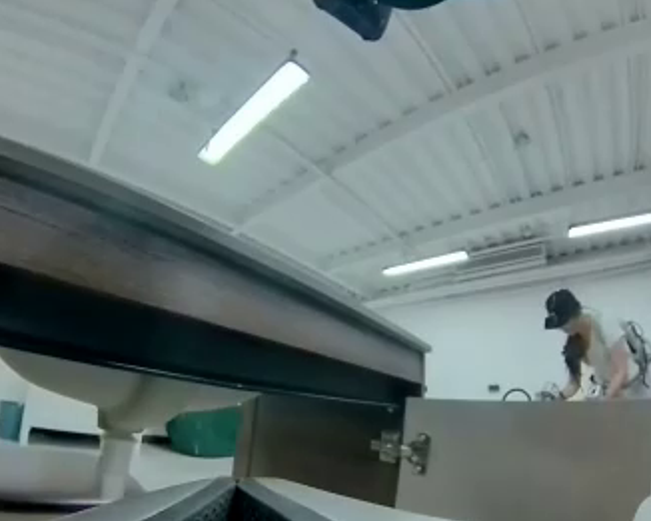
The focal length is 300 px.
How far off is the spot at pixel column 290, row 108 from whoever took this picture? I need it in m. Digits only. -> 2.458
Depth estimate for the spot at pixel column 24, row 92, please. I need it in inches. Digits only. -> 67.3
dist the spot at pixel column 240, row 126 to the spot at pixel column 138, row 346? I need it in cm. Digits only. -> 235.0
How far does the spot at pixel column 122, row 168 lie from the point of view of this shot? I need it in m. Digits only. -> 2.783
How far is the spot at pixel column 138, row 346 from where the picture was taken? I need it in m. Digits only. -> 0.149
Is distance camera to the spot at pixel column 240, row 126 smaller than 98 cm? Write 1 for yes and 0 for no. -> 0
